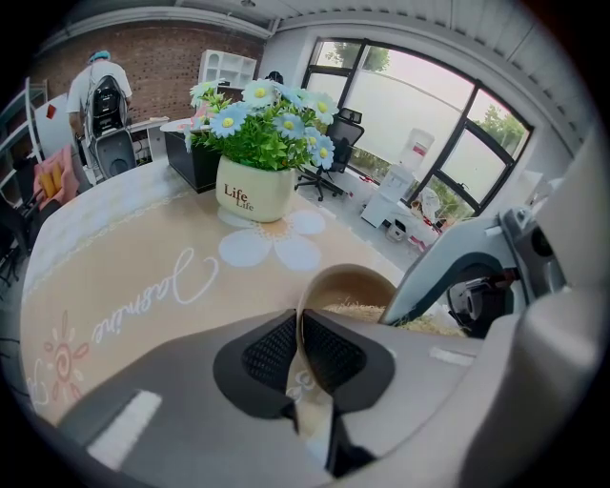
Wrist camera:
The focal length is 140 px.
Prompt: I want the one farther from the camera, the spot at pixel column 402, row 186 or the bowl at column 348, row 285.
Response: The spot at pixel column 402, row 186 sits farther back.

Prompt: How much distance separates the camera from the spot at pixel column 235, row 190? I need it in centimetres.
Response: About 17.8 cm.

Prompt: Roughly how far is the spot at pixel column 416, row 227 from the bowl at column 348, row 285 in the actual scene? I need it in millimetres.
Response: Around 2238 mm, point to point.

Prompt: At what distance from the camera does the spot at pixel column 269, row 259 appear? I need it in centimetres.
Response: Close to 17.3 cm.

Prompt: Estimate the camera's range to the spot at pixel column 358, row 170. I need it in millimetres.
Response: I'd say 2181 mm.

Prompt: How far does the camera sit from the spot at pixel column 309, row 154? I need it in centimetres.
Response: Around 14.4 cm.

